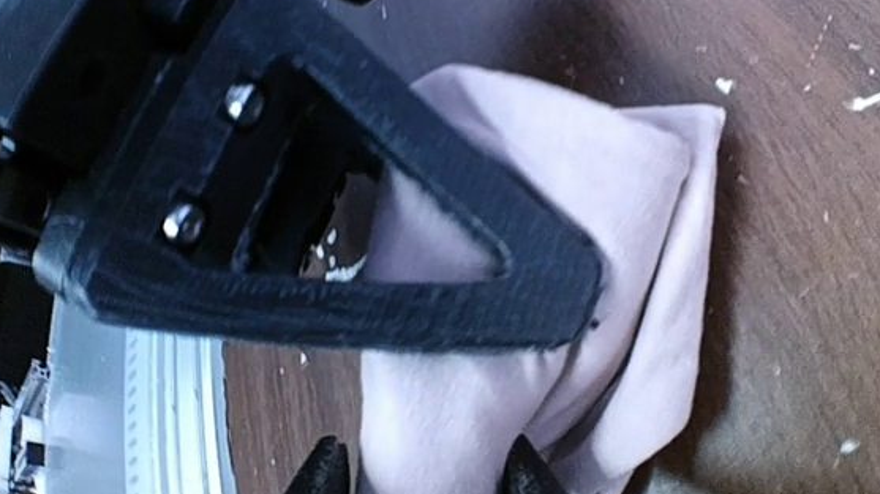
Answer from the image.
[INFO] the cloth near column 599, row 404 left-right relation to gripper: Right.
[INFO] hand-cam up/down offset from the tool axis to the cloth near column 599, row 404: 0.6 inches up.
